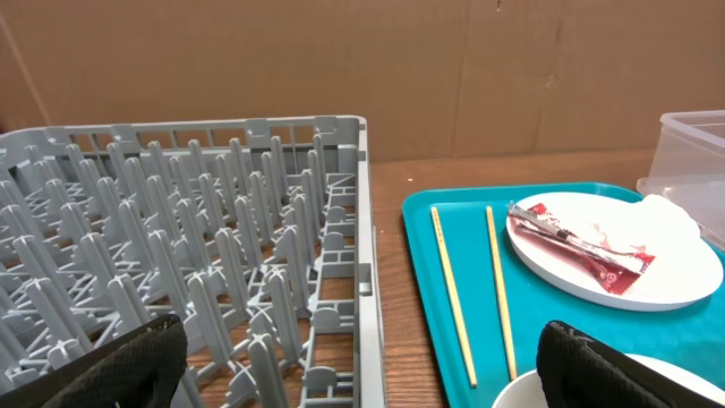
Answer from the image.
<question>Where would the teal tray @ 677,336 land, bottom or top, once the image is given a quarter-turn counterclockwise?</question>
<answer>top</answer>
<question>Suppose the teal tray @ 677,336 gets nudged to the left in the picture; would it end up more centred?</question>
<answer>yes</answer>
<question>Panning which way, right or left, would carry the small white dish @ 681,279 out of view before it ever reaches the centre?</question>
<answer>left</answer>
